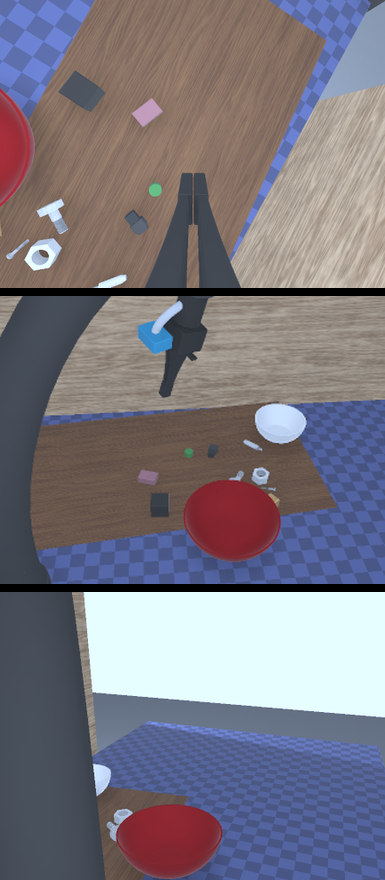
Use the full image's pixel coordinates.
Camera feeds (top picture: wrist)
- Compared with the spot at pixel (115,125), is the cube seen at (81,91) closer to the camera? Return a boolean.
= true
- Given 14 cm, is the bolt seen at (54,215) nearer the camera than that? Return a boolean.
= false
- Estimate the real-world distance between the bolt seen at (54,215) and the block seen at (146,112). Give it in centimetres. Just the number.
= 18.5
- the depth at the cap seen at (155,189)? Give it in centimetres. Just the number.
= 28.8
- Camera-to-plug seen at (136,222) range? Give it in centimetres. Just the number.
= 28.1
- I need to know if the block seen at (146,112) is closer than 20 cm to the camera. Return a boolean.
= false
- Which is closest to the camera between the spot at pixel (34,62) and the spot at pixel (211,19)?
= spot at pixel (34,62)
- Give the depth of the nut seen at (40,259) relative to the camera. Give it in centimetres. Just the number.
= 26.5
